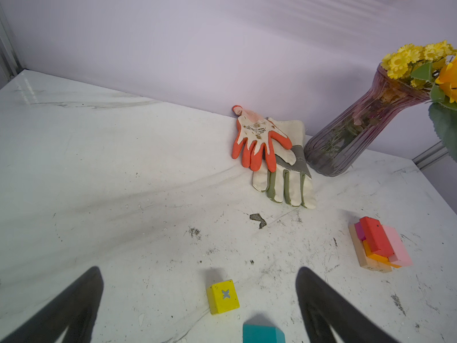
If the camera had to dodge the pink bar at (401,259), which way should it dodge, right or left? left
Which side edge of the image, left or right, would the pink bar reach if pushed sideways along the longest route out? left
